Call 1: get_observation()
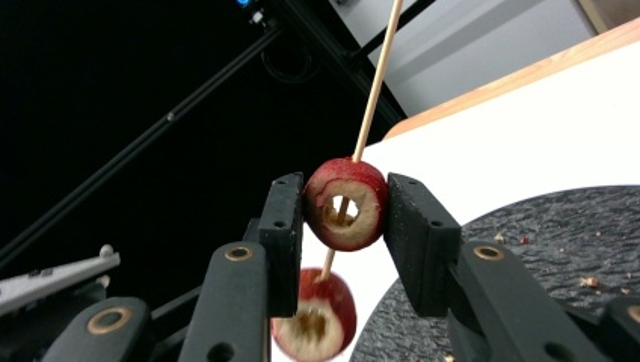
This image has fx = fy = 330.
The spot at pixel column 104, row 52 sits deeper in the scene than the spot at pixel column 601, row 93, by 84.4 cm.
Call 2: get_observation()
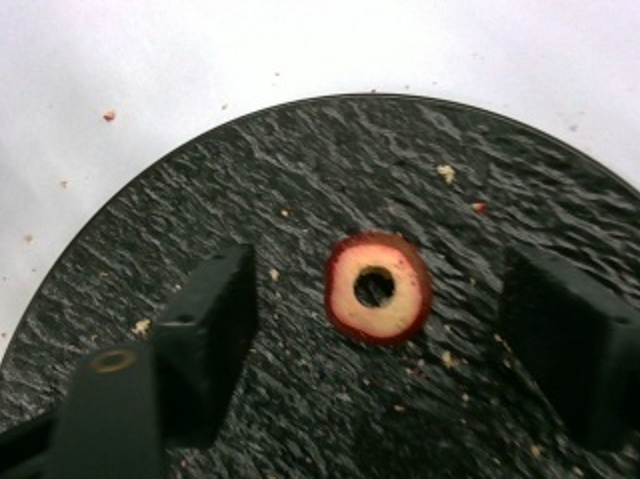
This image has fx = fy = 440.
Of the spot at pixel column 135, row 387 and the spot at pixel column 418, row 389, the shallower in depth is the spot at pixel column 135, row 387.
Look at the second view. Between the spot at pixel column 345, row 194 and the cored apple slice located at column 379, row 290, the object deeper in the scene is the spot at pixel column 345, row 194.
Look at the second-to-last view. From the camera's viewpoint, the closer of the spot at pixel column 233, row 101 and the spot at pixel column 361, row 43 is the spot at pixel column 233, row 101.
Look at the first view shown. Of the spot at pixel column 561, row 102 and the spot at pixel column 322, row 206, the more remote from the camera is the spot at pixel column 561, row 102.
